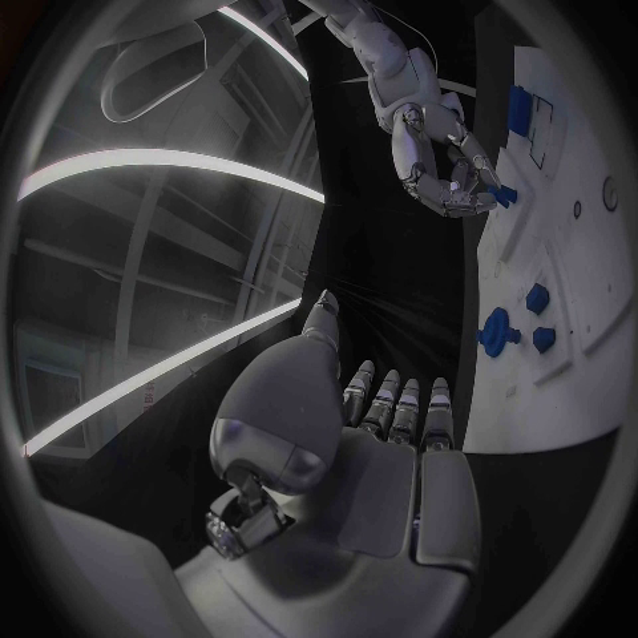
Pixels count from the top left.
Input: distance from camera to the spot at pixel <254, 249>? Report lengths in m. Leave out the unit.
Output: 2.859
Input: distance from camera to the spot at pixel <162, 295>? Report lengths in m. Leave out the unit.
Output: 1.836
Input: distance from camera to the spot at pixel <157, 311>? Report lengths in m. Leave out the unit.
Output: 1.815
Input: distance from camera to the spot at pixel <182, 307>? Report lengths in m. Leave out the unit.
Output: 2.120
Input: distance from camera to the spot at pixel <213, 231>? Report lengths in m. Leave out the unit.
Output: 2.222
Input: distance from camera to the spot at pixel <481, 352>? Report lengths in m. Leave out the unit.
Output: 0.217
